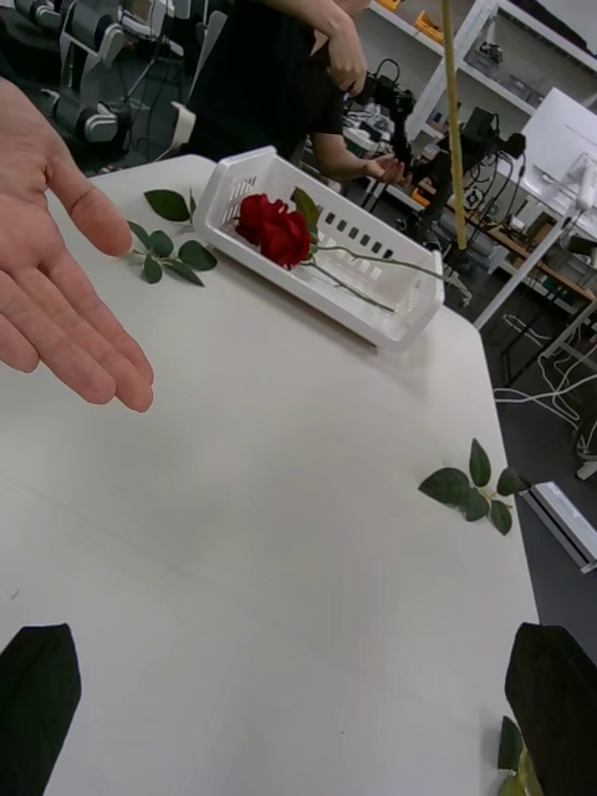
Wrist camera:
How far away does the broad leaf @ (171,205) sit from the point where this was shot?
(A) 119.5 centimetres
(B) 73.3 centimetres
B
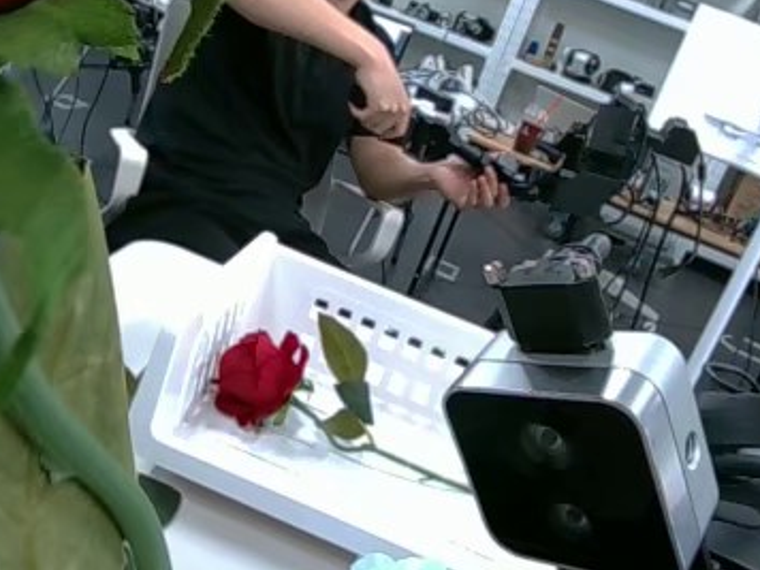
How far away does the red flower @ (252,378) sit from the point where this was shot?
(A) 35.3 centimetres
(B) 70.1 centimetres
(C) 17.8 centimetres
B
